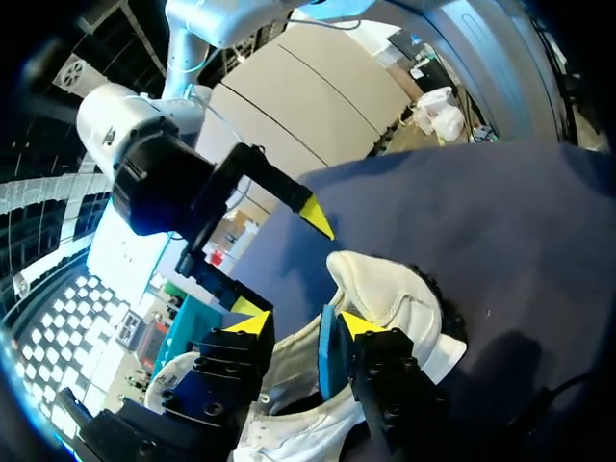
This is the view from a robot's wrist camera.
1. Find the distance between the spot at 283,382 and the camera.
Depth: 0.5 ft.
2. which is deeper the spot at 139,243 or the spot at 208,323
The more distant is the spot at 139,243.
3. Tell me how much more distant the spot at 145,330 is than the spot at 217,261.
Depth difference is 1.1 ft.
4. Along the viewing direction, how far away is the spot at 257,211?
Roughly 7.2 ft from the viewpoint.
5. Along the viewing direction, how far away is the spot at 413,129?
Depth: 6.1 ft.
